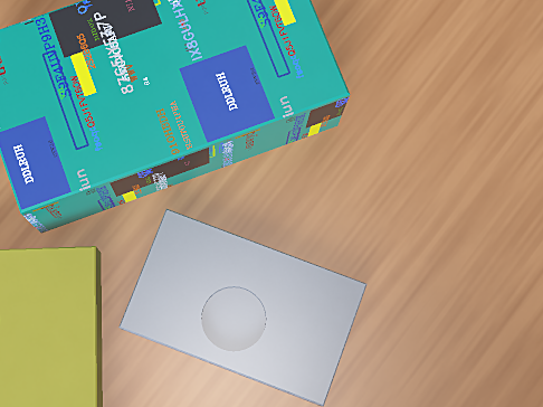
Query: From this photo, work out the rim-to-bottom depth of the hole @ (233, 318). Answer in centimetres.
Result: 0.3
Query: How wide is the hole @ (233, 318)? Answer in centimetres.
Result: 2.4
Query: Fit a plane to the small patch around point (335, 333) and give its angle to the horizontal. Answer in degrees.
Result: 0
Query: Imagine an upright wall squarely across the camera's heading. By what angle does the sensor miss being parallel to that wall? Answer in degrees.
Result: 77
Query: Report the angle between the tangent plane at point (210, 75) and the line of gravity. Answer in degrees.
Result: 90
